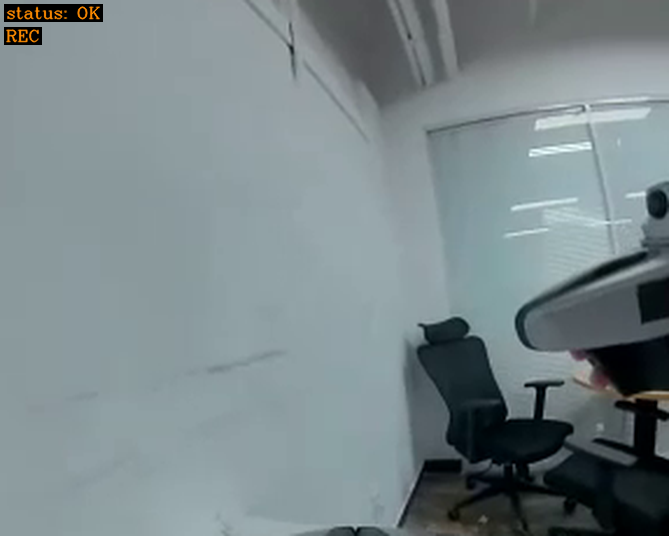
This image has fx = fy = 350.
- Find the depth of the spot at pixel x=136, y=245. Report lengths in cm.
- about 51.7 cm
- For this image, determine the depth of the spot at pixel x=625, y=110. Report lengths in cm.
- about 190.2 cm
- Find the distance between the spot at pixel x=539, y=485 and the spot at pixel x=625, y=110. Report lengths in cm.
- about 245.2 cm
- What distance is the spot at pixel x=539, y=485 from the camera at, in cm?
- about 150.5 cm
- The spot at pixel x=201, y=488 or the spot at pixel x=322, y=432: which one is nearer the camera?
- the spot at pixel x=201, y=488
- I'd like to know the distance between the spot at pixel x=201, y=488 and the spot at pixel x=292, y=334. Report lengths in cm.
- about 46.2 cm
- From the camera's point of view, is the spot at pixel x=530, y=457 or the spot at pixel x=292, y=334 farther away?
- the spot at pixel x=530, y=457
